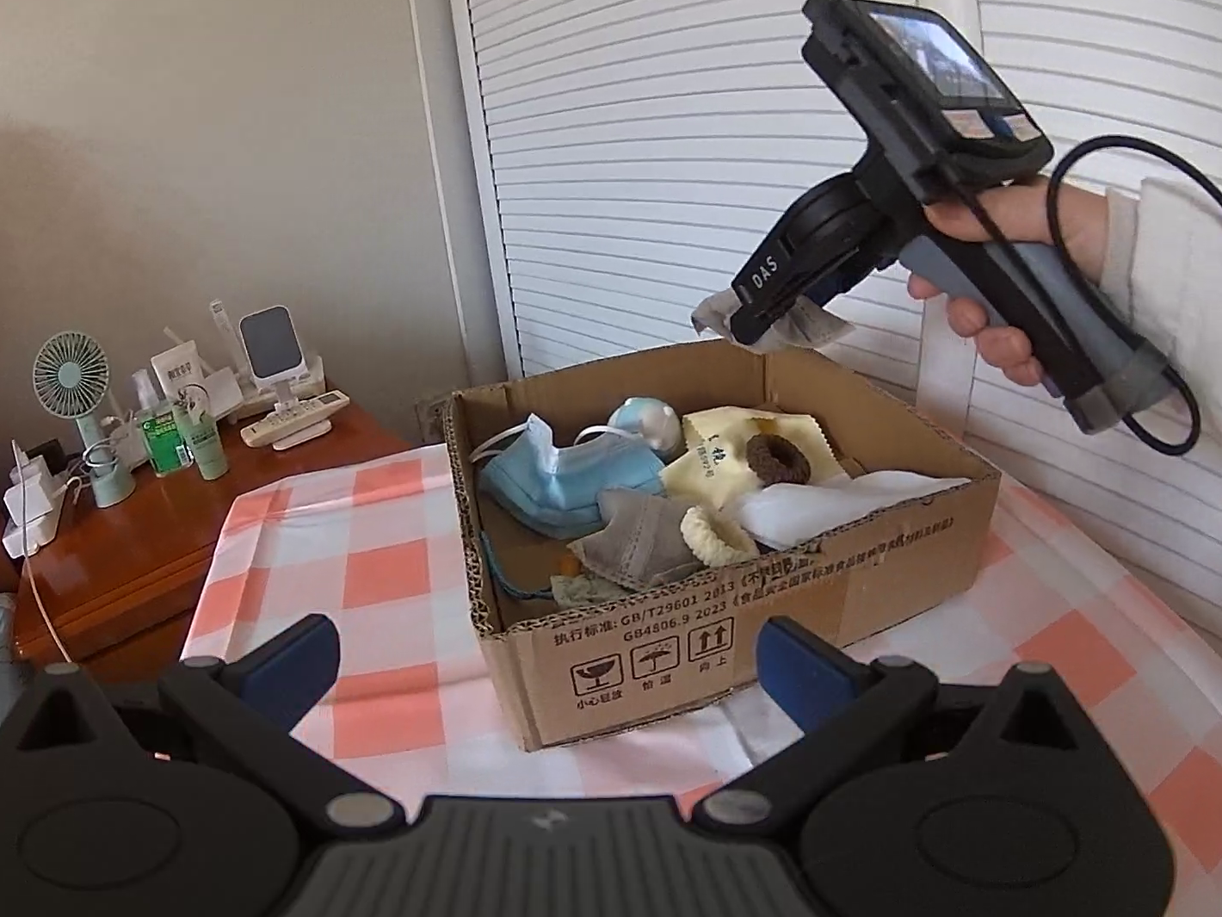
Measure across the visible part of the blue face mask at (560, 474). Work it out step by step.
Actual size ≈ 8.7 cm
Edge pixels: (504, 508), (629, 433)
Apparent size = √((629 - 504)² + (508 - 433)²) = 146 px
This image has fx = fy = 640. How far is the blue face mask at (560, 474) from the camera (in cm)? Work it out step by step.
Depth = focal length · actual size / apparent size = 640 · 8.7 / 146 = 38.1 cm
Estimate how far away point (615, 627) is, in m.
0.233
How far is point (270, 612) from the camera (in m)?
0.366
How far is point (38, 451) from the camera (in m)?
0.650
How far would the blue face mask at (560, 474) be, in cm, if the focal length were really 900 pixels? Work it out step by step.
Depth = focal length · actual size / apparent size = 900 · 8.7 / 146 = 53.6 cm
